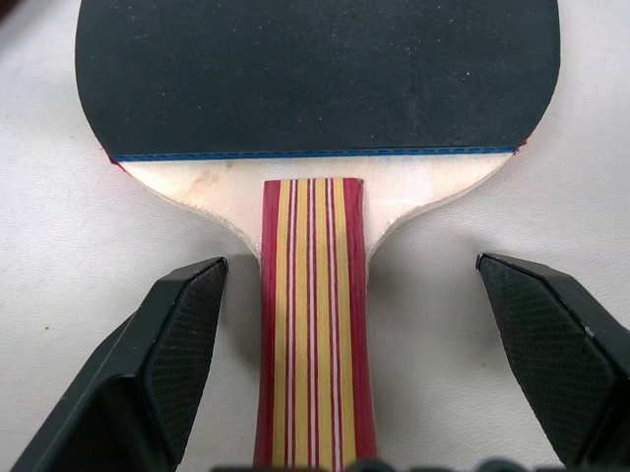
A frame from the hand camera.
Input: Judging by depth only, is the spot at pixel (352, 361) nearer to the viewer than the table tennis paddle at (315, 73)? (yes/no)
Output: yes
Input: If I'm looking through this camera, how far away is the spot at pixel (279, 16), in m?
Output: approximately 0.111 m
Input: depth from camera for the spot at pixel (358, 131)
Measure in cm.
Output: approximately 10.6 cm
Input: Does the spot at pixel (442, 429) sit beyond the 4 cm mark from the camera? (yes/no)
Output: yes
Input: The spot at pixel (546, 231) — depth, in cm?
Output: approximately 11.1 cm
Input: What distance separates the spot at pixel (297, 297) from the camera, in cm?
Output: approximately 8.7 cm
